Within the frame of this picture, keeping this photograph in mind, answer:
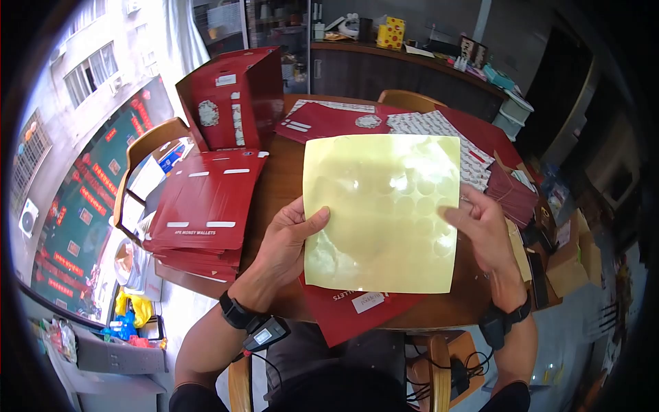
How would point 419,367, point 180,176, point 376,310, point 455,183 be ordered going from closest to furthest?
1. point 455,183
2. point 376,310
3. point 180,176
4. point 419,367

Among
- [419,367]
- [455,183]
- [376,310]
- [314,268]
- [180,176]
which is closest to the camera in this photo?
[455,183]

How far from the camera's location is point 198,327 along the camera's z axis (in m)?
0.234

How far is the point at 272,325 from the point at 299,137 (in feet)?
1.445

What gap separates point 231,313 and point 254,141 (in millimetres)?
370

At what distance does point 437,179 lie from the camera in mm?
250

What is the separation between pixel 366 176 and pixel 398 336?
518 mm

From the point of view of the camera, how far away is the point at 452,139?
22.9cm

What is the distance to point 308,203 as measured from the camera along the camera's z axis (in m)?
0.289

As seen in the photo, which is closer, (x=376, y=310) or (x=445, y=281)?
(x=445, y=281)

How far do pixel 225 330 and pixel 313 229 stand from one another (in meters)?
0.192

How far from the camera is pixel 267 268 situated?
254 mm

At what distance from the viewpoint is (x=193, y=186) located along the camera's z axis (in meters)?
0.368

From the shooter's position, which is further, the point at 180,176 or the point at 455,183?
the point at 180,176

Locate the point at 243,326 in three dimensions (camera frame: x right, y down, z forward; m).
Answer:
(-0.123, 0.156, 0.247)

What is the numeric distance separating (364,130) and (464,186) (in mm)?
319

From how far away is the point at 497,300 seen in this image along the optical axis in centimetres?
22.4

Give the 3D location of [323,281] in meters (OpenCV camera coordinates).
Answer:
(-0.012, 0.094, 0.285)

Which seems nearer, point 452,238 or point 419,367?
point 452,238

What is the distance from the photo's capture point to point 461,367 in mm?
472

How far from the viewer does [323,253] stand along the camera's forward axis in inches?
11.43

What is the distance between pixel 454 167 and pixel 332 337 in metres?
0.309

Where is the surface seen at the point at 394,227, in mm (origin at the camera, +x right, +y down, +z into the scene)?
(82, 17, 266)
